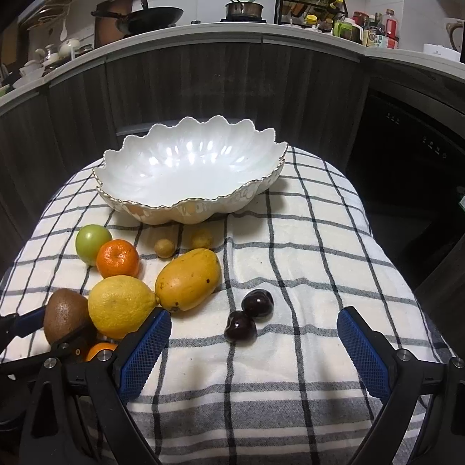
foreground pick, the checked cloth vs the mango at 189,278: The checked cloth
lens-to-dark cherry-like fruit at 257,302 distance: 18.6 cm
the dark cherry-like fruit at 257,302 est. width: 2.7 cm
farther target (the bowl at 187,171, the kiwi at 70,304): The bowl
